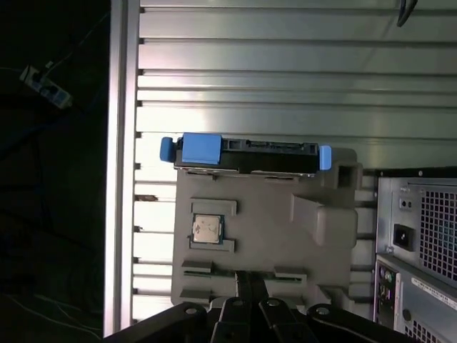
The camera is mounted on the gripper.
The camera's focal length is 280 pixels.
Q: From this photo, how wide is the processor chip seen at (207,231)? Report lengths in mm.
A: Close to 36 mm.
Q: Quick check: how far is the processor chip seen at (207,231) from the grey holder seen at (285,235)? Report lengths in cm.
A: They're about 9.6 cm apart.
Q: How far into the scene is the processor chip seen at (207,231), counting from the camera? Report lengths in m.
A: Around 0.338 m.
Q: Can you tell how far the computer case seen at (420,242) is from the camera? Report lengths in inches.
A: Looks like 11.0 in.
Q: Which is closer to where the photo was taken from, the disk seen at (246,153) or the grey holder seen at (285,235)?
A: The disk is closer.
